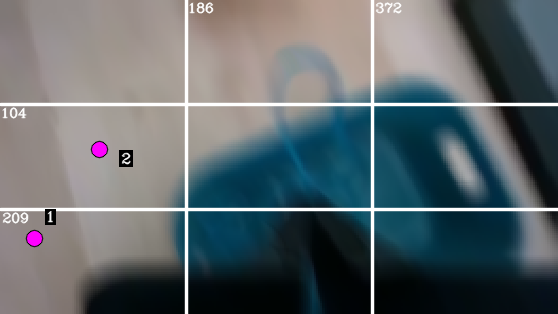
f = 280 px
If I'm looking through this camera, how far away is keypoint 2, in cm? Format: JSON {"estimate_cm": 17.8}
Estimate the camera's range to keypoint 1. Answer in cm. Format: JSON {"estimate_cm": 16.6}
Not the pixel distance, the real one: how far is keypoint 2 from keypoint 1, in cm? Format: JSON {"estimate_cm": 6.2}
